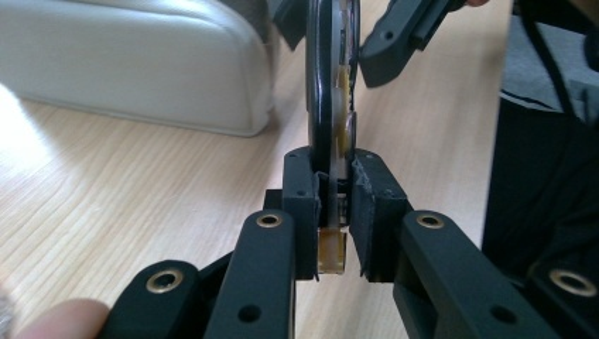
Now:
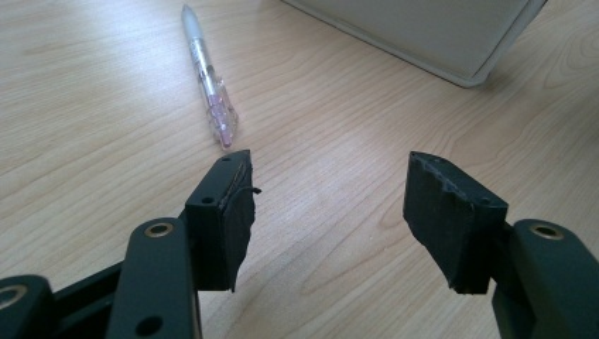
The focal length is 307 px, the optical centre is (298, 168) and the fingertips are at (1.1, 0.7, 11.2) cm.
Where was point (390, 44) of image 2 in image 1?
[167, 120]
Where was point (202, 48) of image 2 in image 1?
out of view
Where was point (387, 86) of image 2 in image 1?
[187, 155]
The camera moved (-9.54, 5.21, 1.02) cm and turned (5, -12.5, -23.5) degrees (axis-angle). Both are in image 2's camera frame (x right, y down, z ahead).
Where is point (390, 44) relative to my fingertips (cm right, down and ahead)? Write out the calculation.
Same point in image 1: (167, 120)
Lens distortion: small
Without the rotation = (167, 120) rotated by (-5, 12.5, 23.5) degrees = (262, 117)
Disparity in x = 262 − 390 = -128 px
Pixels from centre = 262 − 298 = -36 px
Depth = (focal length × move right − pixels from centre × move ahead) ÷ disparity = (307 × (-9.54) − (-36) × 1.02) ÷ (-128) = (-2928.78 − (-36.72)) ÷ (-128) = -2892.06 ÷ (-128) = 22.6 cm
Right of the camera = (x − centre x) × depth ÷ focal length = (390 − 298) × 22.6 ÷ 307 = 6.8 cm
Down from the camera = (y − centre y) × depth ÷ focal length = (44 − 168) × 22.6 ÷ 307 = -9.1 cm
From the fingertips = (right, down, depth) − fingertips = (6.8, -9.1, 22.6) − (1.1, 0.7, 11.2) = (5.7, -9.8, 11.4) cm
Between the fingers? no
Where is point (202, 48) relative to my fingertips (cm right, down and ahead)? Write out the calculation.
Same point in image 1: out of view, so can't triangulate
Depth ≈ 20.1 cm
Right of the camera = (x − centre x) × depth ÷ focal length = (202 − 298) × 20.1 ÷ 307 = -6.3 cm
Down from the camera = (y − centre y) × depth ÷ focal length = (48 − 168) × 20.1 ÷ 307 = -7.9 cm
From the fingertips = (right, down, depth) − fingertips = (-6.3, -7.9, 20.1) − (1.1, 0.7, 11.2) = (-7.4, -8.6, 8.9) cm
Between the fingers? no
